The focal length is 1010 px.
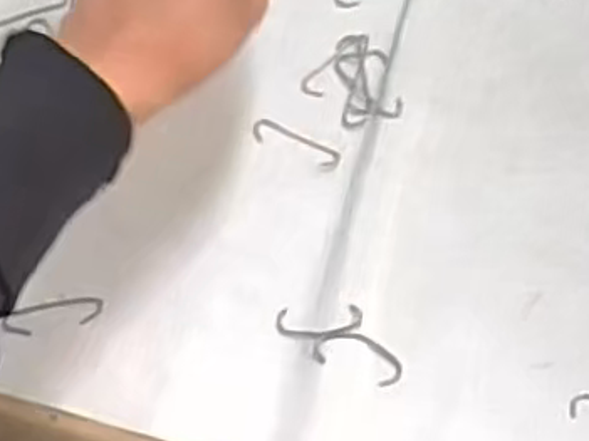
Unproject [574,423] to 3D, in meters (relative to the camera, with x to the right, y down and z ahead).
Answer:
(0.114, 0.083, 0.414)

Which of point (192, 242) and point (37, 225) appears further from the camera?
point (192, 242)

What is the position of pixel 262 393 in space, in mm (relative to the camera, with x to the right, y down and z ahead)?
(-13, 70, 408)

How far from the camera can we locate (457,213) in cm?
44.4

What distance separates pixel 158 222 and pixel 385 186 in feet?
0.332

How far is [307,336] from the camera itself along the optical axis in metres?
0.418

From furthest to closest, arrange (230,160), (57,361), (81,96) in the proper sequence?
1. (230,160)
2. (57,361)
3. (81,96)

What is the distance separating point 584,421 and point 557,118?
0.458 ft

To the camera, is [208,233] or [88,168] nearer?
[88,168]

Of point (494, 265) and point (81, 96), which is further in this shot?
point (494, 265)

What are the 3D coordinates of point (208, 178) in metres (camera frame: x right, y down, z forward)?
(-0.038, -0.019, 0.445)

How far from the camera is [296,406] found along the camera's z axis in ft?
1.333

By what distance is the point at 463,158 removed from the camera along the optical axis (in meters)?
0.455

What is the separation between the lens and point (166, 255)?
0.430 meters

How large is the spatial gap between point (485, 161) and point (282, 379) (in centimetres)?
13.6

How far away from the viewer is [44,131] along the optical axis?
34.5 cm

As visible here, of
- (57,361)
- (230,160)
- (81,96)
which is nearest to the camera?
(81,96)

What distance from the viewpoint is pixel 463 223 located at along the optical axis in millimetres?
442

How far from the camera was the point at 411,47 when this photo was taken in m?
0.478

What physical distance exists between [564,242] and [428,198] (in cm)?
6.1

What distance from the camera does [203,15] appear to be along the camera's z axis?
1.195 feet

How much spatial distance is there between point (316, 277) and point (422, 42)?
0.130 m

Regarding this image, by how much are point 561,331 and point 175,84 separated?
0.194 m
